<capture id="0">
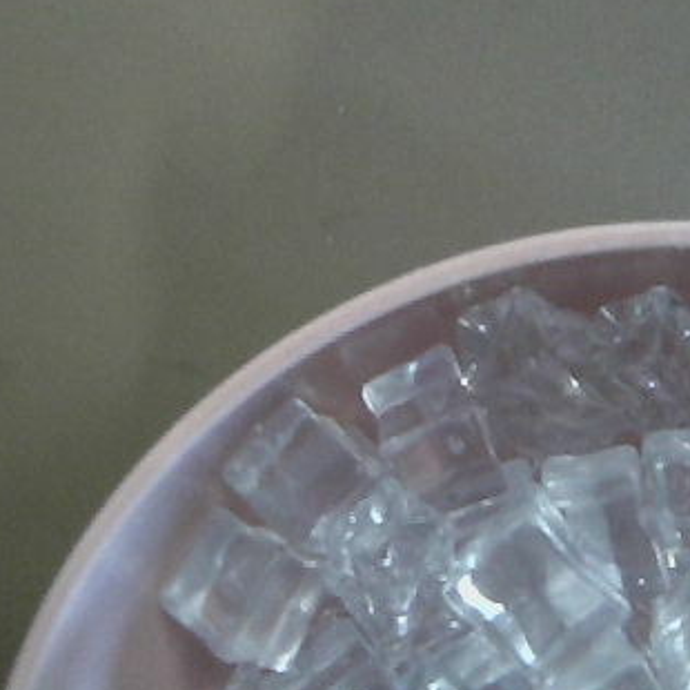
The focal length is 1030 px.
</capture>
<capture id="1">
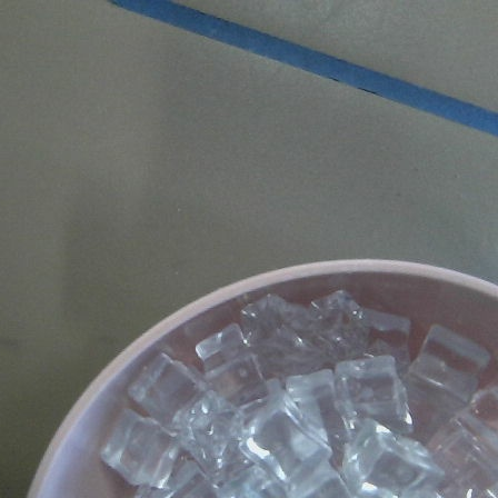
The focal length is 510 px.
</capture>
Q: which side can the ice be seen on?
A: left
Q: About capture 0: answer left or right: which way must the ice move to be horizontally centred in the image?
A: right
